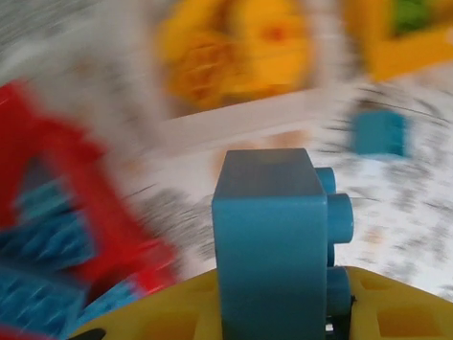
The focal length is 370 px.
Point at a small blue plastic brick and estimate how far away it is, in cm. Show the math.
Position in the image: (11, 297)
Edges: (15, 328), (30, 270)
Size in pixels = √((30 − 15)² + (328 − 270)²) = 60 px
True size ≈ 3.3 cm
Depth = focal length × true size / size in pixels = 370 × 3.3 / 60 = 20.4 cm
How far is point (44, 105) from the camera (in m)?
0.28
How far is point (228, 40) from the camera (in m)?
0.25
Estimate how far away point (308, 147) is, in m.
0.28
